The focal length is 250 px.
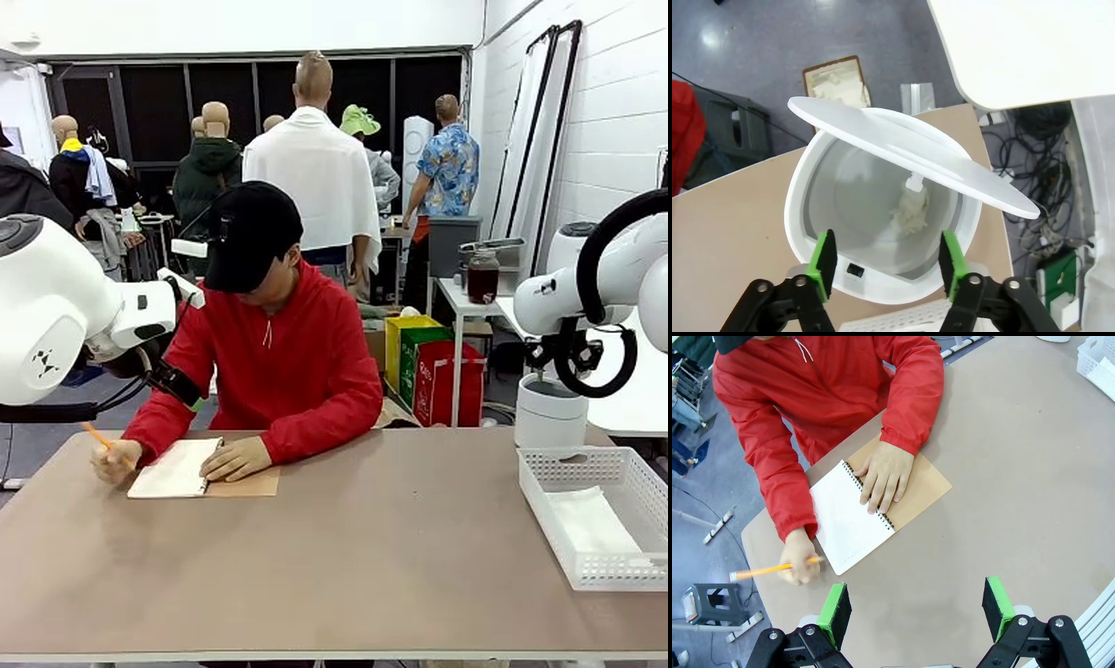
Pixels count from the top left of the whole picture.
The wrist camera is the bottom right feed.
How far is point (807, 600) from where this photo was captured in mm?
476

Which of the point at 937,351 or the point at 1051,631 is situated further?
the point at 937,351

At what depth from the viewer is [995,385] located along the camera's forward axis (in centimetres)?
49.7

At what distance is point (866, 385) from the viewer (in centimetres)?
58.7

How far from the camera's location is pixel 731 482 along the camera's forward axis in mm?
2017

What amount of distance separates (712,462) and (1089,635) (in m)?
3.154

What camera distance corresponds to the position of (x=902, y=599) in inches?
16.59

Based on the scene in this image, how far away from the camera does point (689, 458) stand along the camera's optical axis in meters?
2.337

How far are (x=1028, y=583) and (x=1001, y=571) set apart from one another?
0.052 metres

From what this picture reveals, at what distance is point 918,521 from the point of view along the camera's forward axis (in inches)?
18.02

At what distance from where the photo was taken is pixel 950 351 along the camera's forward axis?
1696mm

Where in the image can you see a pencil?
[768, 570]

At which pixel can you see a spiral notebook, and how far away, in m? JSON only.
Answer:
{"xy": [848, 519], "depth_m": 0.498}

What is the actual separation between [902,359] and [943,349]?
161.2cm

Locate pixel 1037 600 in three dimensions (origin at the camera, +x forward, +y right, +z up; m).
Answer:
(0.348, 0.243, -0.159)

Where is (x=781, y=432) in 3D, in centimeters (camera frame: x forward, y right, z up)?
(51.7, -25.2, 16.5)

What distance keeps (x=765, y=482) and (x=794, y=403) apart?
0.195 metres

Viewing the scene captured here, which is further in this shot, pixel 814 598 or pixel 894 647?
pixel 814 598

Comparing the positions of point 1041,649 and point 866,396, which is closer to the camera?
point 1041,649
